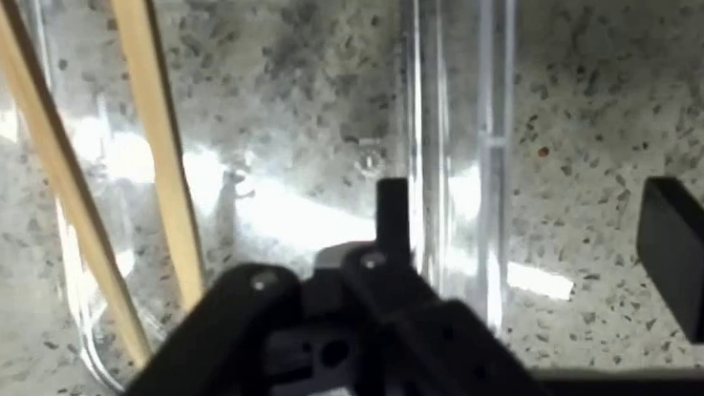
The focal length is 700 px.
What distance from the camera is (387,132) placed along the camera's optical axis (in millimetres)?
193

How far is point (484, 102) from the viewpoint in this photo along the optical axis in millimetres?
190

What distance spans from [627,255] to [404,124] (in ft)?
0.25

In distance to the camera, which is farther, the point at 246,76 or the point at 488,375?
the point at 246,76

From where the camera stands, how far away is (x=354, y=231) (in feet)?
0.67

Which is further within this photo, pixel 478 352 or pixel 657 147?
pixel 657 147

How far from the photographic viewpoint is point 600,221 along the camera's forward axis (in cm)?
20.0

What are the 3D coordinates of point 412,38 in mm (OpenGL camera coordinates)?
(16, 43, -184)

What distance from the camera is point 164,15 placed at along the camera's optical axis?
184 millimetres

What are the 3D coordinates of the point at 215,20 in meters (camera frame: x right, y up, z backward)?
(-0.036, 0.047, -0.184)

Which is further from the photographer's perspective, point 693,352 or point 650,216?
point 693,352

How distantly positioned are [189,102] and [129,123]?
1.7 cm

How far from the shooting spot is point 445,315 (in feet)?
0.33

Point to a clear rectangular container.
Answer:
(474, 125)

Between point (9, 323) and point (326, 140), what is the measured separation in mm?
107

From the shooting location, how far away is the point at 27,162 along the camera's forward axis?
0.650ft

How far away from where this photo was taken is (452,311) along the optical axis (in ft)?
0.34

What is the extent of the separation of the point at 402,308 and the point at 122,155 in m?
0.12
